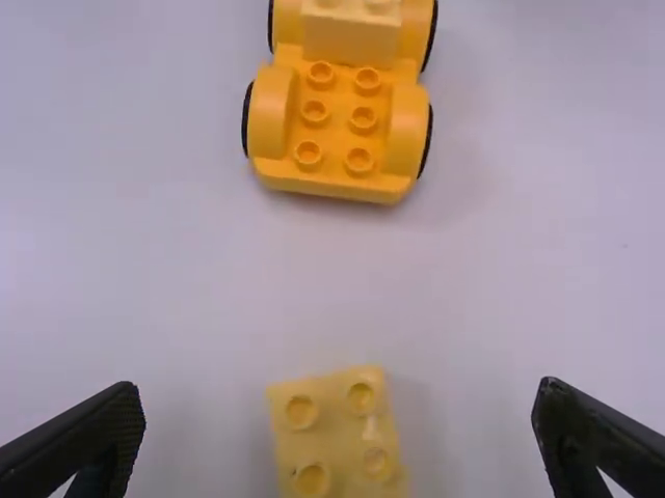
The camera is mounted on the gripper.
How far are the tips of the gripper jaws from the raised block seen at (353, 35)? Measure in millimetres. Number only.
Answer:
113
As the gripper's camera sees it, which way, up or down, to aim at the loose yellow block seen at (338, 437)?
Answer:
down
